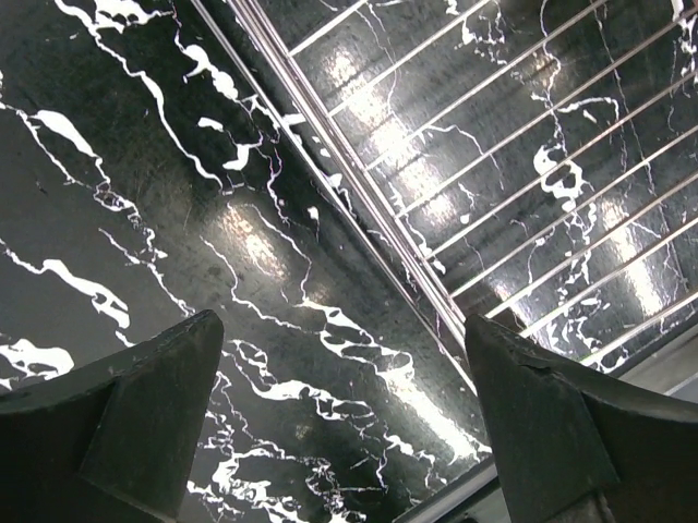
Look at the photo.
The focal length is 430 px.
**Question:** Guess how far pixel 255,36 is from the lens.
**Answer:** Along the camera's viewing axis, pixel 255,36 is 7.6 inches out.

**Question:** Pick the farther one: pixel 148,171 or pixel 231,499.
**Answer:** Of pixel 148,171 and pixel 231,499, the one farther from the camera is pixel 231,499.

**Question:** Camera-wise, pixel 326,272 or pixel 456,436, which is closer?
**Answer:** The nearer to the camera, of pixel 326,272 and pixel 456,436, is pixel 326,272.

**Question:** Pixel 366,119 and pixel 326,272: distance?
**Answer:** Taking depth into account, pixel 366,119 and pixel 326,272 are 3.5 inches apart.

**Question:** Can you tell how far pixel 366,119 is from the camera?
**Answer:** Looking through the camera, pixel 366,119 is about 8.6 inches away.

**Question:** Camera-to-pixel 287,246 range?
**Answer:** From the lens, pixel 287,246 is about 9.4 inches away.

